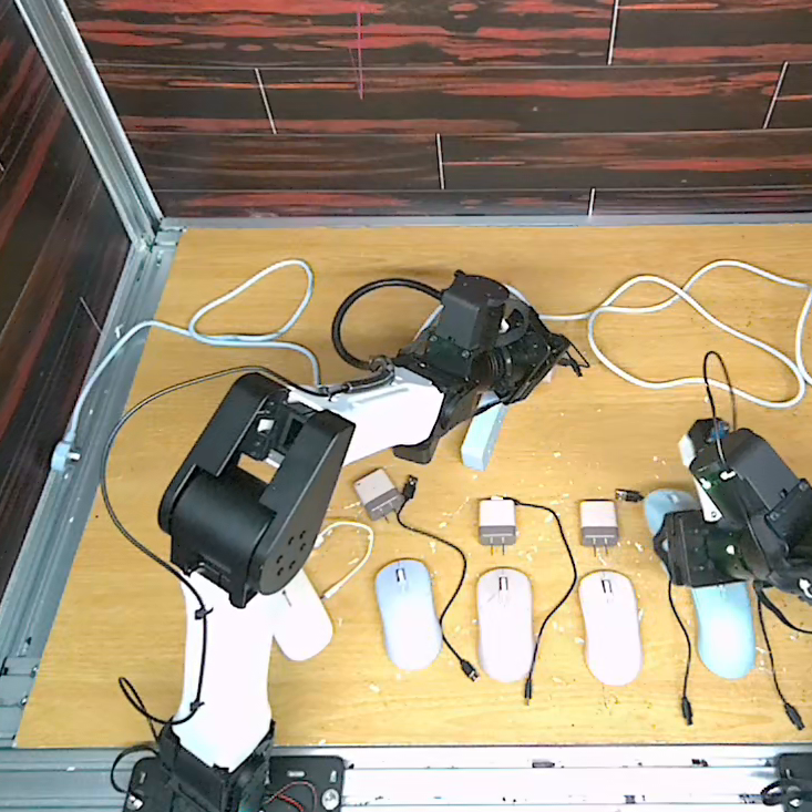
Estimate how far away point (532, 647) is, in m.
0.831
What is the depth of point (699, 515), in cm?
73.9
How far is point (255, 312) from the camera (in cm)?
111.7
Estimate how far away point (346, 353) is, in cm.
86.8
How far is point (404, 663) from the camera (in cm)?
83.5
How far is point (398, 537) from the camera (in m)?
0.913
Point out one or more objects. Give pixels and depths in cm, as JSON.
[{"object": "white charging cable", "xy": [370, 555], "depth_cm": 89.7}, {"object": "white mouse", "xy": [404, 589], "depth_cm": 84.7}, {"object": "white wireless mouse", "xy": [301, 626], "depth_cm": 86.0}, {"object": "pink mouse", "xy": [615, 646], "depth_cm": 83.4}, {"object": "white cable left side", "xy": [65, 455], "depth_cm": 101.4}]
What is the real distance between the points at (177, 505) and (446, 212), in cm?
79.3
